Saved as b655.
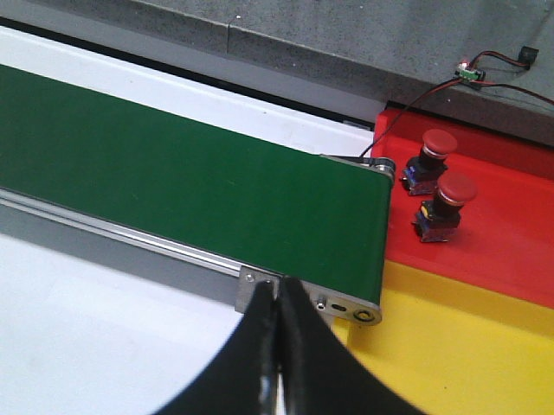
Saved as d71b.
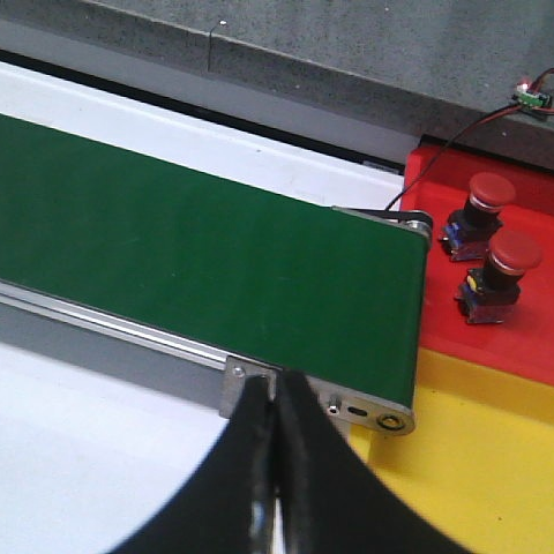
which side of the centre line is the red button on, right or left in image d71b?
right
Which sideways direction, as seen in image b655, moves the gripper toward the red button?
right
